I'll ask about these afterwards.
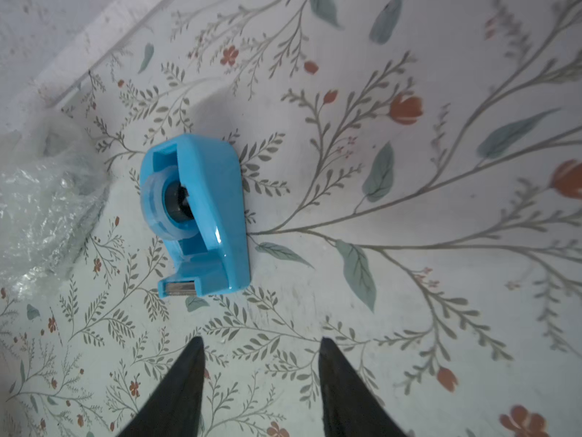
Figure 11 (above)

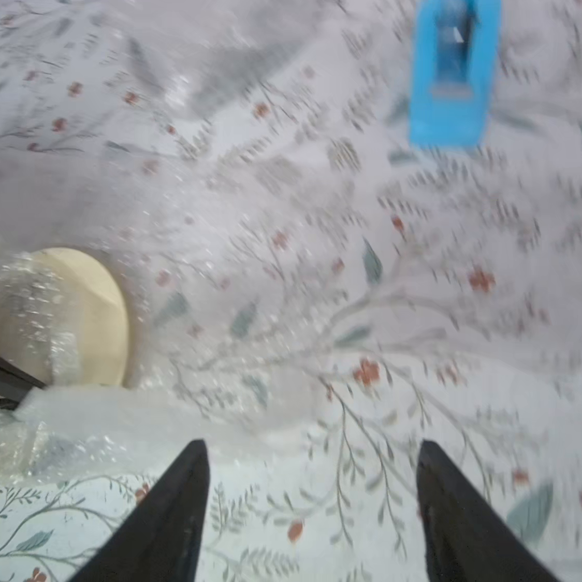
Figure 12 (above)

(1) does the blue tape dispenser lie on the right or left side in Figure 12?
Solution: right
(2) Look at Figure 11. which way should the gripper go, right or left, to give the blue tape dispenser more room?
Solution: right
